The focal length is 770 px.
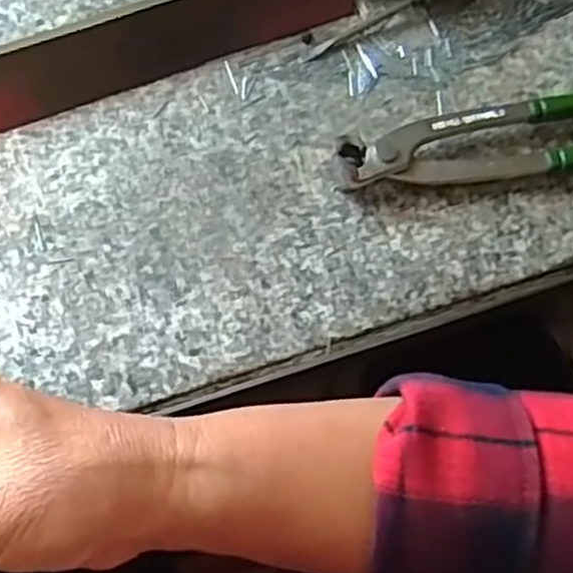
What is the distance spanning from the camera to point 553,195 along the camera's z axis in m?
0.394

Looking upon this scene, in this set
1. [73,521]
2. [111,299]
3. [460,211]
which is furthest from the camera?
[460,211]

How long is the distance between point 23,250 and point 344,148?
160 millimetres

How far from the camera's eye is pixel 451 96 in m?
0.410

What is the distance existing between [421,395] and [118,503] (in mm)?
112

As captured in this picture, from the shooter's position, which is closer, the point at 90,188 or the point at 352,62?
the point at 90,188

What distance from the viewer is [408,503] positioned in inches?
10.50

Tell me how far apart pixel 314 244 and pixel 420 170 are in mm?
63

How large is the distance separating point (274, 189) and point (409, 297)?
8.2 centimetres

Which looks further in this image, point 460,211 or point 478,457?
point 460,211

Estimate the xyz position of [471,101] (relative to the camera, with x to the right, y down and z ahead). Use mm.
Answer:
(94, -96, 409)

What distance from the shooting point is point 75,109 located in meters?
0.381

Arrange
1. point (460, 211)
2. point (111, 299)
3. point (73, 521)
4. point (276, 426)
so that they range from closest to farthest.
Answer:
point (73, 521), point (276, 426), point (111, 299), point (460, 211)

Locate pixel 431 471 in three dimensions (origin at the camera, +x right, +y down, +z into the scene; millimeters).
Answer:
(48, 62, 271)

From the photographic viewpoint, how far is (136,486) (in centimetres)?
24.1

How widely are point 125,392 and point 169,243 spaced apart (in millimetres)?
73

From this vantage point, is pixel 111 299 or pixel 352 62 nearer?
pixel 111 299

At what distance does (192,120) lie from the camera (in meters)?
0.387

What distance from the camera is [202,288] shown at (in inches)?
13.99

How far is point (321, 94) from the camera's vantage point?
1.315ft

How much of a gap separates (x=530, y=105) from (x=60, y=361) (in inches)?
10.20

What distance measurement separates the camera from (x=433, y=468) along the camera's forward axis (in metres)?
0.271

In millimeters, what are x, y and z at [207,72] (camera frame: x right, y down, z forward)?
(-42, -112, 398)
